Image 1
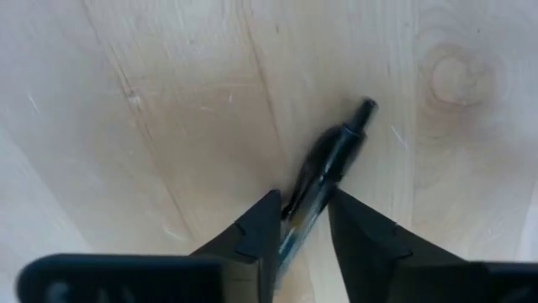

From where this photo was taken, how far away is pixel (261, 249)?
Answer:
~2.6 inches
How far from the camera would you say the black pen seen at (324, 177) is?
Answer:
~3.6 inches
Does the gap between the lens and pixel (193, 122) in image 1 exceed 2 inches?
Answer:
yes
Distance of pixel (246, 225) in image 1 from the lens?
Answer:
~2.9 inches
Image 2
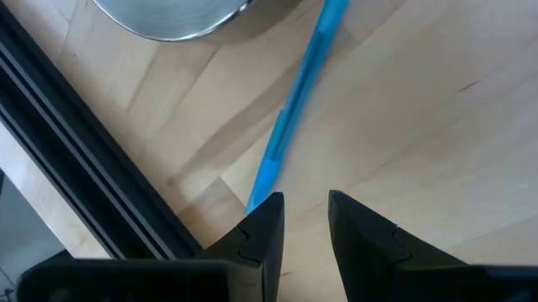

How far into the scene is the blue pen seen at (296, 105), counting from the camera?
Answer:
~4.8 inches
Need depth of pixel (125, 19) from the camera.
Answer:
~4.3 inches
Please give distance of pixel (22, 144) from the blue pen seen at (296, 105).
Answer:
~7.4 inches
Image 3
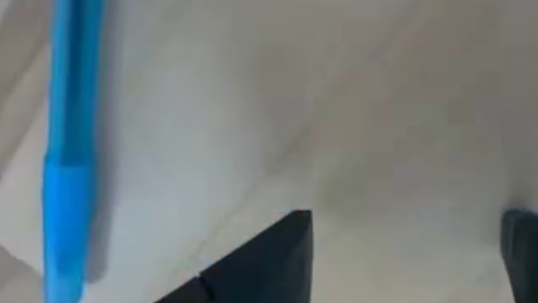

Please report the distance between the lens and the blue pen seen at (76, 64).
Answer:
~4.1 inches
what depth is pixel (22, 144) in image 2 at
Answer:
~7.3 inches
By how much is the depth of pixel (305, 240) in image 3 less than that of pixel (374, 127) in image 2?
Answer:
0.8 inches
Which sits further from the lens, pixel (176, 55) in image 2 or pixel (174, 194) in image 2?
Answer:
pixel (174, 194) in image 2
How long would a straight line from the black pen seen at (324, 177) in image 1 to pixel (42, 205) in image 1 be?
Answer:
~3.9 inches
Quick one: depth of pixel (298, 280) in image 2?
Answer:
~6.1 inches
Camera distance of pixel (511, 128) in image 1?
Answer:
~3.5 inches
